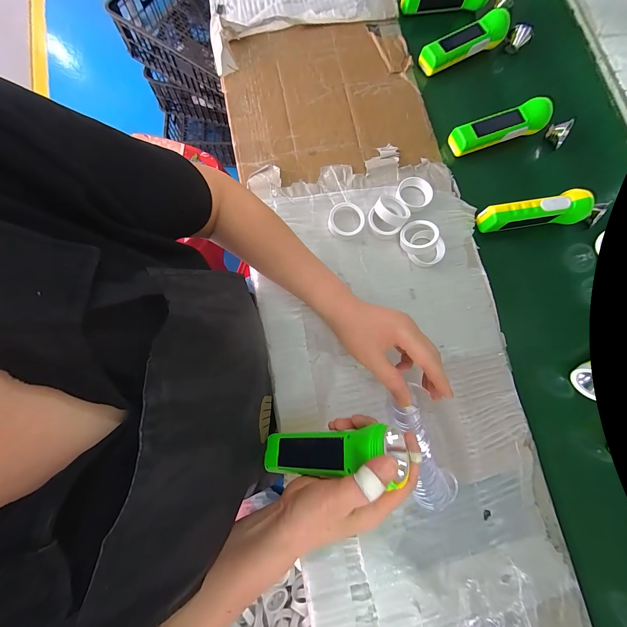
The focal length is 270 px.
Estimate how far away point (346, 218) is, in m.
0.397
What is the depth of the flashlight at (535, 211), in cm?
40.4
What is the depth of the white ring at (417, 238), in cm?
39.4
